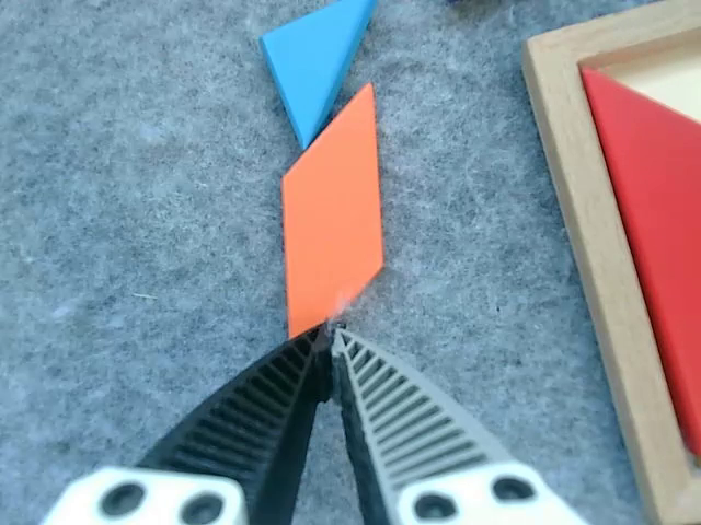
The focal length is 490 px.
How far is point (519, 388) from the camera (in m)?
0.12
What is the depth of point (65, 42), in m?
0.14
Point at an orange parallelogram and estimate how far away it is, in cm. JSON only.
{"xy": [332, 225], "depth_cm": 12.4}
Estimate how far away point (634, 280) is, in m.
0.12
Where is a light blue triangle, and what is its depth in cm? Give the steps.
Location: (318, 54)
Opposite edges: (258, 40), (345, 77)
Size in pixels = √((345 − 258)² + (77 − 40)²) = 95 px
Real size ≈ 2.5 cm
Distance from the camera = focal length × real size ÷ size in pixels = 490 × 2.5 ÷ 95 = 12.9 cm
